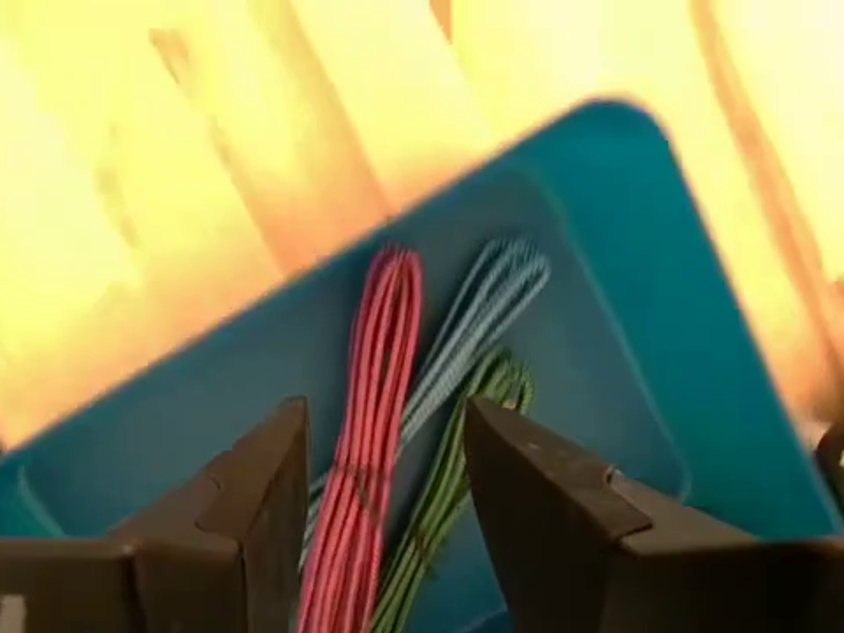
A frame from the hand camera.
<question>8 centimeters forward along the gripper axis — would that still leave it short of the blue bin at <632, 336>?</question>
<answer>yes</answer>
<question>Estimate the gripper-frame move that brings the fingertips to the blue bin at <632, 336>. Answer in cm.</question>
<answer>Move 10.4 centimeters to the right, 2.9 centimeters down and 11.2 centimeters forward.</answer>
